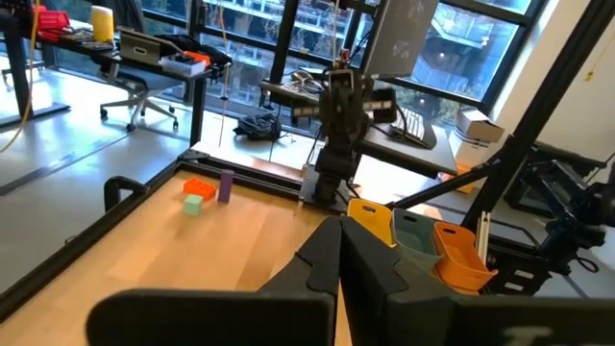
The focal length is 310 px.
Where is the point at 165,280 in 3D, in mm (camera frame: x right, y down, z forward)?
(-230, 166, 490)

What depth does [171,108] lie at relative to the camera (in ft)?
10.677

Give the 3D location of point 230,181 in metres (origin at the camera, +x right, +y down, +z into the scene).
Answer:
(-0.184, 0.012, 0.714)

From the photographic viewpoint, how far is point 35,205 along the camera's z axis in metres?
1.715

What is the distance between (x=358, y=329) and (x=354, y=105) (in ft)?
1.723

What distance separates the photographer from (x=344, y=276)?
88 mm

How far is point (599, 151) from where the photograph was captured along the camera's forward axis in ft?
9.704

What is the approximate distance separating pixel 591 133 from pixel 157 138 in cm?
402.3

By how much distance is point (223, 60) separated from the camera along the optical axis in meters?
2.468

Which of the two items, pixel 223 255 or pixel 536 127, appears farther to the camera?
pixel 536 127

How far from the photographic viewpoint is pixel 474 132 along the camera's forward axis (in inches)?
128.63

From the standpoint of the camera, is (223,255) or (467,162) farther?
(467,162)

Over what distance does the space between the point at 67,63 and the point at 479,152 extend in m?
4.613

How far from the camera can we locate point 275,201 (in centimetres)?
77.6

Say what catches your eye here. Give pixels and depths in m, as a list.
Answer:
- purple block [226, 187]: 0.714 m

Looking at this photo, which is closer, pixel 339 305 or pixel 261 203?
pixel 339 305

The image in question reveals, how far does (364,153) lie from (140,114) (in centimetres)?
271.6

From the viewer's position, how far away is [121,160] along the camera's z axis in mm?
2324
